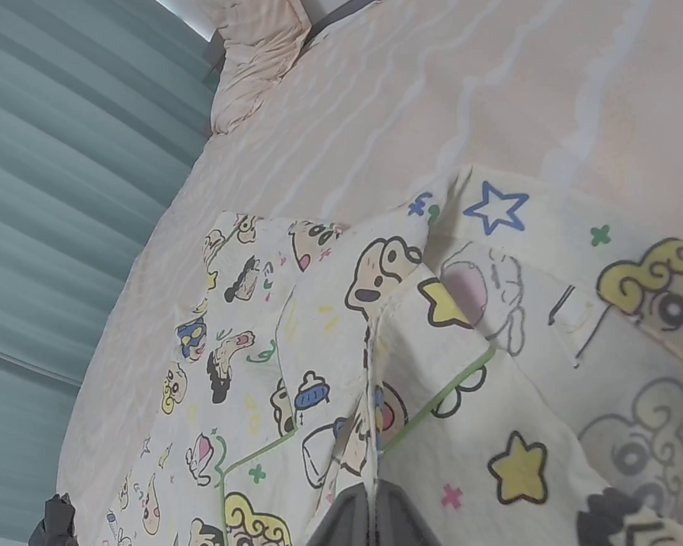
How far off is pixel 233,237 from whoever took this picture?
12.2 inches
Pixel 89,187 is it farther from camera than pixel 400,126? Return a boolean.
True
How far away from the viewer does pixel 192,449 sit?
8.0 inches
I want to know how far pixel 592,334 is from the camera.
3.0 inches
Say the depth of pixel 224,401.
8.0 inches
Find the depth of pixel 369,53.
14.9 inches
